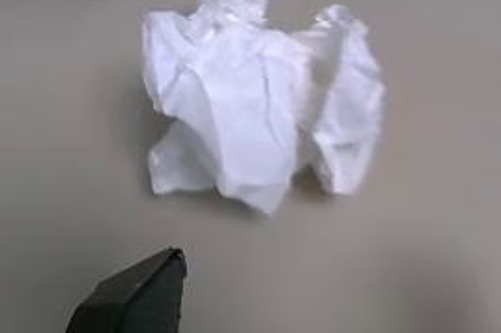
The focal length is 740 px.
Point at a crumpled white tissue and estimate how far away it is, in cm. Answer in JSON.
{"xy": [257, 113], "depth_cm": 16.8}
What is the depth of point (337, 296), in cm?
17.6
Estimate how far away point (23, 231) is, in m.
0.18
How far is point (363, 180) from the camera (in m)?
0.19
